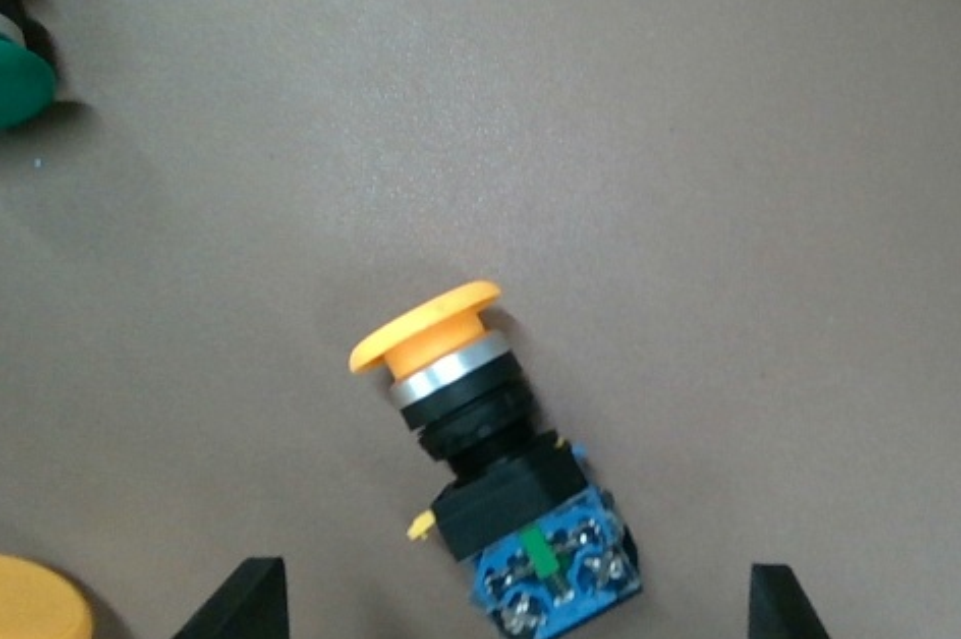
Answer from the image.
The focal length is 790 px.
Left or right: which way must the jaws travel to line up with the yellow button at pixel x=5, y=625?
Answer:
Should be left.
